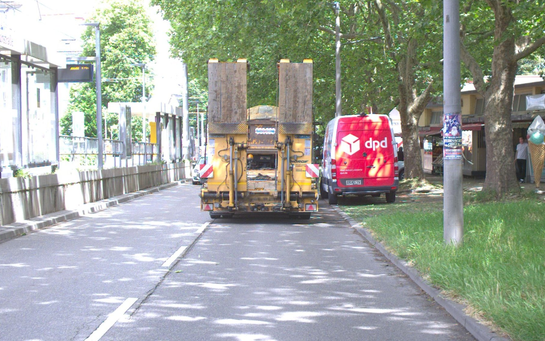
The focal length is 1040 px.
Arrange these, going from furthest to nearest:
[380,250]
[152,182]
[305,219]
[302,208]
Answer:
1. [152,182]
2. [305,219]
3. [302,208]
4. [380,250]

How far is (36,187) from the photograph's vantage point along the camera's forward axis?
67.9 feet

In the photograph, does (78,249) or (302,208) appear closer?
(78,249)

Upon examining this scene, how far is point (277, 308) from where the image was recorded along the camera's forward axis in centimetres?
1037

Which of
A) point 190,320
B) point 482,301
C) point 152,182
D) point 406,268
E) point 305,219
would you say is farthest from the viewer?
point 152,182

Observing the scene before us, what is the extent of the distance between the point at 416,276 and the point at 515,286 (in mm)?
3062

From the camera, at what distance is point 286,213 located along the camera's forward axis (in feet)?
72.1

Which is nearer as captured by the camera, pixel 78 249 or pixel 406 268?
pixel 406 268

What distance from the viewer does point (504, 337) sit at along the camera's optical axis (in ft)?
27.0

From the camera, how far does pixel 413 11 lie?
38808 mm

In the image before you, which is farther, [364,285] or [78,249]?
[78,249]

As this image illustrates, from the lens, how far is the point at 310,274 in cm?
1342

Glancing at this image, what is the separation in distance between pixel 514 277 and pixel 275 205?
39.8 ft

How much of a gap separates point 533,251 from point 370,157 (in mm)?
17116

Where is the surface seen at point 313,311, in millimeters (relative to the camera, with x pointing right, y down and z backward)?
(414, 1397, -10406)

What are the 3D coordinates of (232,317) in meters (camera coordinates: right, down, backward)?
(-0.39, 1.40, -9.94)

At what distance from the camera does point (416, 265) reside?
531 inches

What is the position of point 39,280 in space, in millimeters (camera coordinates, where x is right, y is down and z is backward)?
(-2773, 1300, -12362)

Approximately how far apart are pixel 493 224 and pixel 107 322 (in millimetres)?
8284

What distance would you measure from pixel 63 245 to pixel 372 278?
235 inches

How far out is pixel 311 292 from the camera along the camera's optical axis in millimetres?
11701

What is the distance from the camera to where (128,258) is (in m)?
15.0

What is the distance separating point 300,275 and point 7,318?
15.4ft
